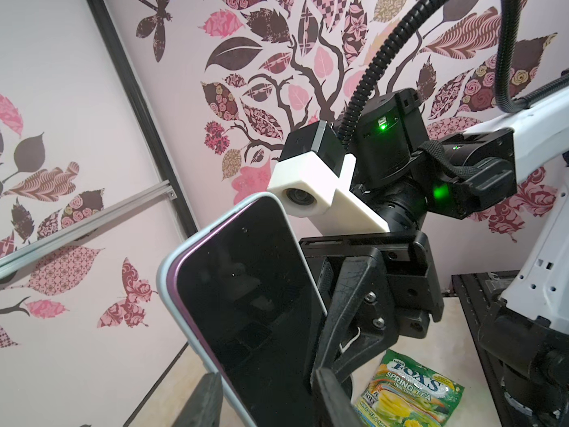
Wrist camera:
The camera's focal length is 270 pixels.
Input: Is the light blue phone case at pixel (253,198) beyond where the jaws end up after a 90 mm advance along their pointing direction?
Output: No.
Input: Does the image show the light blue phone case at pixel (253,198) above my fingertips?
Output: Yes.
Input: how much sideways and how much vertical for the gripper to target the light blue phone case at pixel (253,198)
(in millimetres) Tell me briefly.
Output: The move is 4 mm to the left and 41 mm up.
